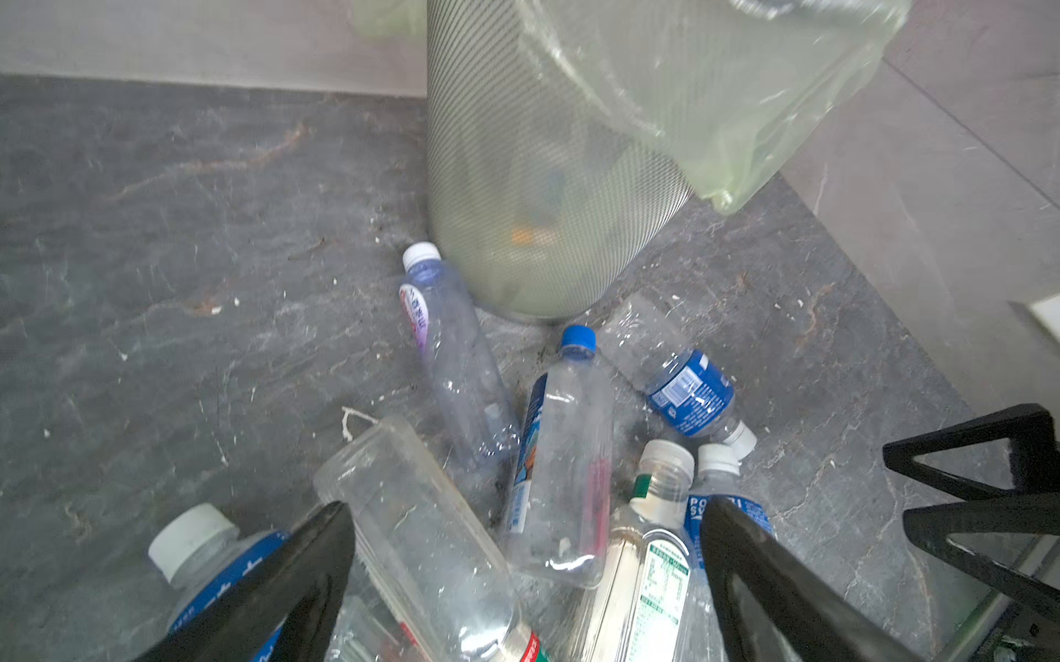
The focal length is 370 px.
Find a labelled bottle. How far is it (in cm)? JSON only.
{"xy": [554, 527], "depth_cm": 23.3}
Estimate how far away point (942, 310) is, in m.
0.561
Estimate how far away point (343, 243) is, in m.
0.354
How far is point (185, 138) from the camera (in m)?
0.360
